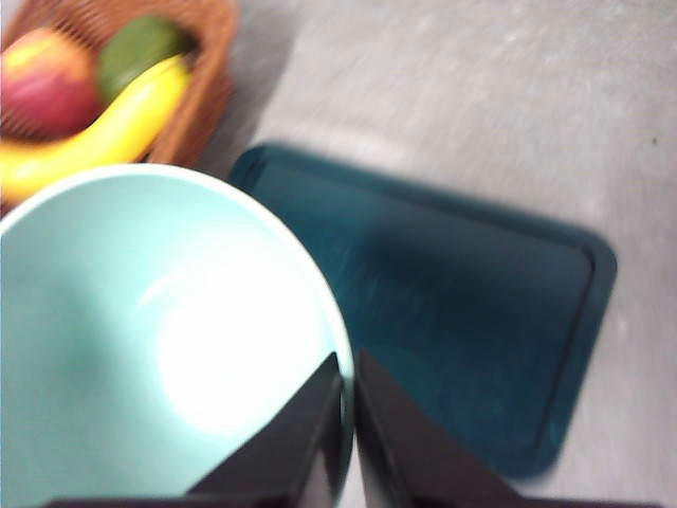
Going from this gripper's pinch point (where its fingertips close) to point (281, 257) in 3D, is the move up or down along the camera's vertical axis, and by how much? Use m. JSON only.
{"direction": "up", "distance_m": 0.028}

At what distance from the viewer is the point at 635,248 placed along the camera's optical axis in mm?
291

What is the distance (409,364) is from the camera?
297 mm

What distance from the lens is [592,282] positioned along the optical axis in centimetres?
28.5

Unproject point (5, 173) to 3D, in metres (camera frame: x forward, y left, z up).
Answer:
(0.335, 0.239, 0.056)

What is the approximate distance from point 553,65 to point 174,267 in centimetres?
30.1

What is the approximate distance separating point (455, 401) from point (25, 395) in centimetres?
21.9

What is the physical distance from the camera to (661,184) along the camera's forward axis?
298mm

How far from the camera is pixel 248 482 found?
0.070m

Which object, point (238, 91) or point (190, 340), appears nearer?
point (190, 340)

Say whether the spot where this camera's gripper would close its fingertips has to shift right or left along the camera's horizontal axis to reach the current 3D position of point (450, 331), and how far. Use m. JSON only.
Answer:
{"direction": "right", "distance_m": 0.063}

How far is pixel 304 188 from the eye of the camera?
34.7 cm

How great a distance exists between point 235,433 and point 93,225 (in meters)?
0.080

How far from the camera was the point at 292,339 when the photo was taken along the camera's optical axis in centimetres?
15.4

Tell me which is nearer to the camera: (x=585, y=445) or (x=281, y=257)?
(x=281, y=257)

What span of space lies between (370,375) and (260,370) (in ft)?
0.218

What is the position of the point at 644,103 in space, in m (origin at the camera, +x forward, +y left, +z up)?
(0.315, -0.196, 0.098)

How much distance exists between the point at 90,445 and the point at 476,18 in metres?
0.361

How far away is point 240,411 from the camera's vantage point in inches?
6.33

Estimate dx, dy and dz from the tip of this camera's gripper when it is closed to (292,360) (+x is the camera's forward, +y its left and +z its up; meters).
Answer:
(0.032, 0.019, -0.005)

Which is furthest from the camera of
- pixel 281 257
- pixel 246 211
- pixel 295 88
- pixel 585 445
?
pixel 295 88

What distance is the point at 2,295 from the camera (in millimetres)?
137

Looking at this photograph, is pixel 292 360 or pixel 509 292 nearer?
pixel 292 360

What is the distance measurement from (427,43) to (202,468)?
1.068ft

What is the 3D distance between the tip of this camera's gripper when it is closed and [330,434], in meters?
0.030

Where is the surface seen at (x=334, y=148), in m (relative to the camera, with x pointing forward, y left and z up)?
(0.353, 0.009, 0.077)

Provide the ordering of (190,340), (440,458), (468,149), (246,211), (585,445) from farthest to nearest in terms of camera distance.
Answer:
(468,149) > (585,445) > (190,340) > (246,211) > (440,458)
